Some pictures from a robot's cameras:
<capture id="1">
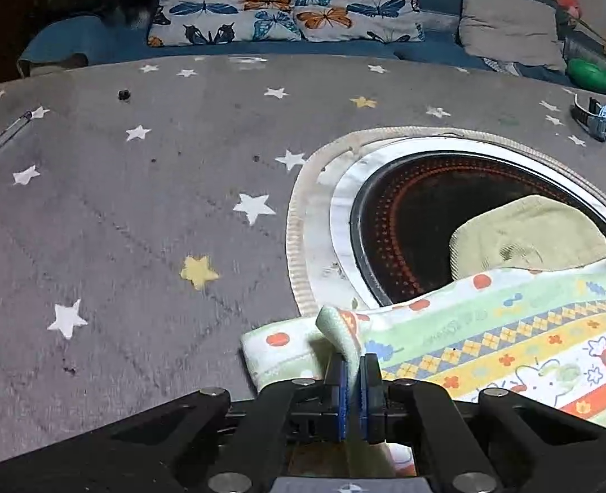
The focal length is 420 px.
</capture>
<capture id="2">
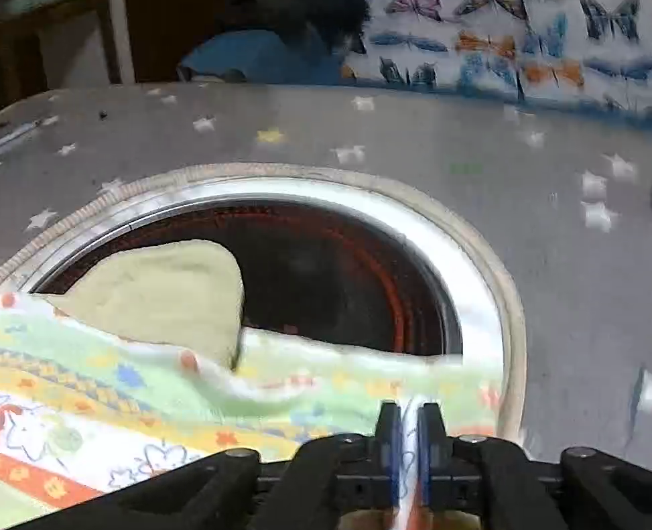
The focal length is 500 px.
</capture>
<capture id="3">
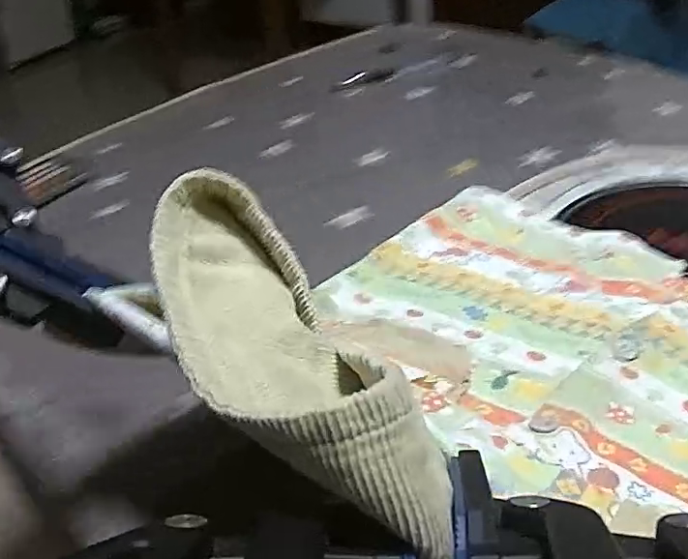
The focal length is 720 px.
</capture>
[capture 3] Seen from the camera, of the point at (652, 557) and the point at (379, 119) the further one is the point at (379, 119).
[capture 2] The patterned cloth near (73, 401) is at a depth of 14.8 centimeters.
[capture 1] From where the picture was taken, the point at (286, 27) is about 145.5 centimeters away.
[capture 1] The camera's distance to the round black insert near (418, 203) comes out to 27.4 centimeters.
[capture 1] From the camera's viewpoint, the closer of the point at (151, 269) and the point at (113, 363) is the point at (113, 363).
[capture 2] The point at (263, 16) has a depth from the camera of 133.5 centimeters.
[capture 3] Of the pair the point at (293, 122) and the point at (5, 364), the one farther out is the point at (293, 122).
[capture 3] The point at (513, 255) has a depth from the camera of 40.5 centimeters.
